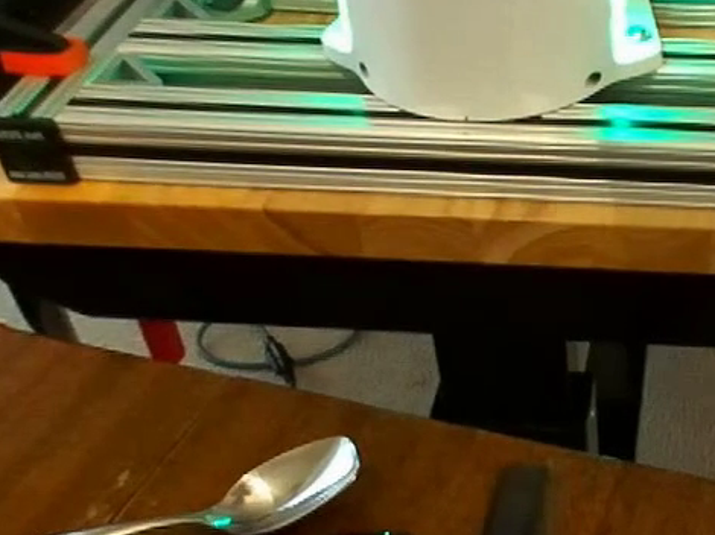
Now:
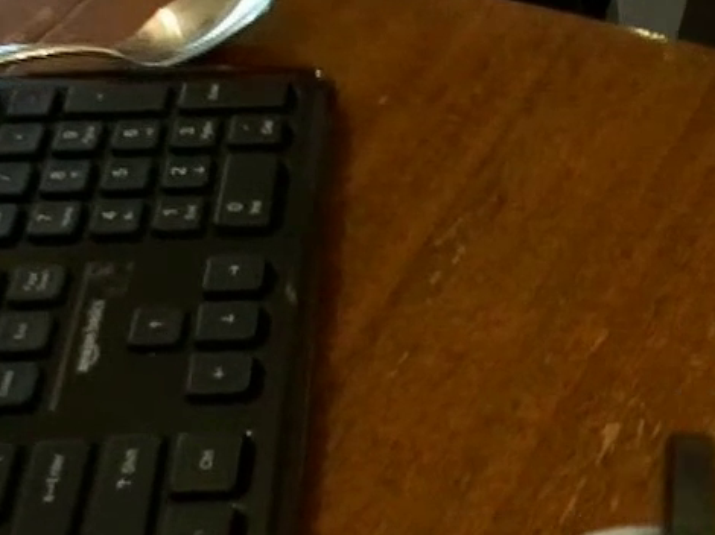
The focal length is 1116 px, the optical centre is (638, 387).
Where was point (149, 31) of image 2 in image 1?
[237, 497]
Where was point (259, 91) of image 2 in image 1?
out of view
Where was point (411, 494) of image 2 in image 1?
out of view
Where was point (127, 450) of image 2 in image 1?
out of view
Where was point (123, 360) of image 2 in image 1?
out of view
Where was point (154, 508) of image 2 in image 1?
out of view
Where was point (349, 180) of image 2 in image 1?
out of view
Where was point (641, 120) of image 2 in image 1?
out of view
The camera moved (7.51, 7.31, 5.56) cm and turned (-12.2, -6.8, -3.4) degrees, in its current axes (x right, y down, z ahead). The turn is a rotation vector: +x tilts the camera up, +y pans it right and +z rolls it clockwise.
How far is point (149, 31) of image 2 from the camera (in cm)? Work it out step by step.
Match in image 1: (237, 497)
Lens distortion: small
Corrected for the turn = (237, 497) rotated by (12.2, 6.8, 3.4) degrees = (382, 239)
Disparity in x = 382 - 149 = 233 px
Pixels from centre = 382 - 638 = -256 px
Depth = (focal length · move right - pixels from centre · move ahead) / disparity = (1116 · 7.51 - (-256) · 5.56) / 233 = (8381.16 - (-1423.36)) / 233 = 9804.52 / 233 = 42.1 cm
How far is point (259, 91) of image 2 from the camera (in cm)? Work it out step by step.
Match in image 1: out of view, so can't triangulate
Depth ≈ 38.6 cm
